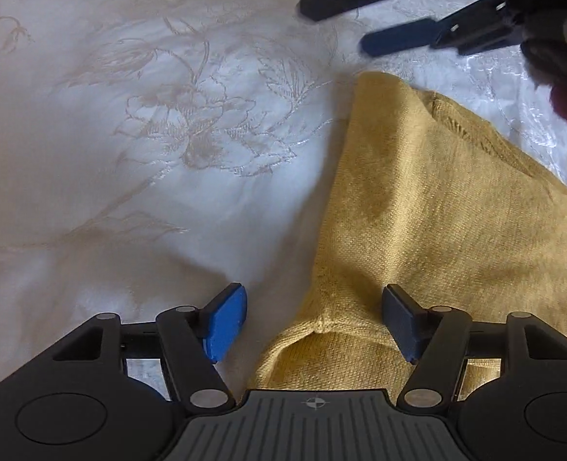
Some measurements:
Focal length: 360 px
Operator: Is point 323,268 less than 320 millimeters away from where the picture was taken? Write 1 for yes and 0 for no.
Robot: 1
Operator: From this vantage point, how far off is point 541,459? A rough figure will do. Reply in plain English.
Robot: Somewhere near 38 millimeters.
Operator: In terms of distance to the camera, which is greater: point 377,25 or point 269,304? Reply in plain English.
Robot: Point 377,25 is further away.
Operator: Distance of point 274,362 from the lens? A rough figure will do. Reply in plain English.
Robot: 135 millimeters or so.
